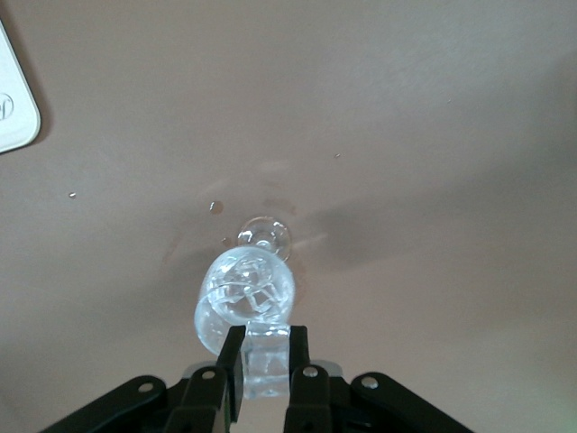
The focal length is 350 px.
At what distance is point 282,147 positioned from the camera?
16.29 inches

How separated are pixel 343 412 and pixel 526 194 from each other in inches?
16.51

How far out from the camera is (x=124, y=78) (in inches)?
15.84

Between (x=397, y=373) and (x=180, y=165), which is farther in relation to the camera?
(x=397, y=373)

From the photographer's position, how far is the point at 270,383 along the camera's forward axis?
0.15m

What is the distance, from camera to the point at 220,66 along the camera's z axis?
0.40 meters

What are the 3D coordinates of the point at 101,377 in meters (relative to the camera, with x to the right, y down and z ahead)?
(-0.271, 0.229, 0.496)

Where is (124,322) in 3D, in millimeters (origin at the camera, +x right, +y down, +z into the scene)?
(-226, 143, 474)

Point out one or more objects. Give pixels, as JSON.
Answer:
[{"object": "clear ice cube", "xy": [265, 364]}, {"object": "glass", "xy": [246, 293]}]

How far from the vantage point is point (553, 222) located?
423 millimetres

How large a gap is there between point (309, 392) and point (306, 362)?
0.02 meters

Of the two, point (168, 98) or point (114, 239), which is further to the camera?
point (114, 239)

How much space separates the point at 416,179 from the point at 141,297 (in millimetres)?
384

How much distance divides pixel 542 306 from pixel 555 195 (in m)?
0.15

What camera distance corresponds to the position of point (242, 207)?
1.417 feet

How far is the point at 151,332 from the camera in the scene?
0.48 metres

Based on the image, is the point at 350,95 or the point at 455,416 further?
the point at 455,416

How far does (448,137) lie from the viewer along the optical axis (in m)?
0.41
